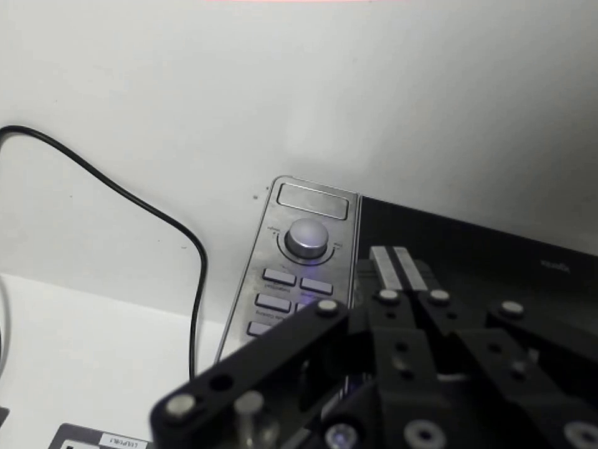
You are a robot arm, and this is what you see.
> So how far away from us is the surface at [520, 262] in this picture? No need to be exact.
14 inches
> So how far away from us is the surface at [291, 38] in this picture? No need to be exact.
12 inches
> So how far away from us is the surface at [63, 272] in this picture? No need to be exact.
22 inches
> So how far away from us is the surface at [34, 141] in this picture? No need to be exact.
16 inches
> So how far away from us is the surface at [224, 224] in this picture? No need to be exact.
18 inches
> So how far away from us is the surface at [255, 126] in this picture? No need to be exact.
14 inches
